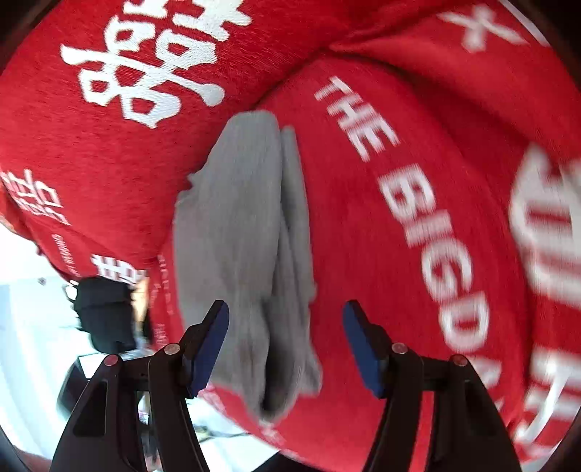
So how far away from us is the point at 418,241 in this picture? A rough figure will do.
=> About 0.12 meters
Is the point at 441,194 at a shallower depth than the point at 100,199? (Y/N)
=> Y
Quick one: the point at 424,118 nearer the lens than the point at 151,86? (Y/N)
=> Y
Along the viewing direction, how far away is the point at 382,109? A rough figure will do.
=> About 0.14 meters
what is distance of the point at 424,98 to the camera
A rough figure will do.
=> About 0.12 meters
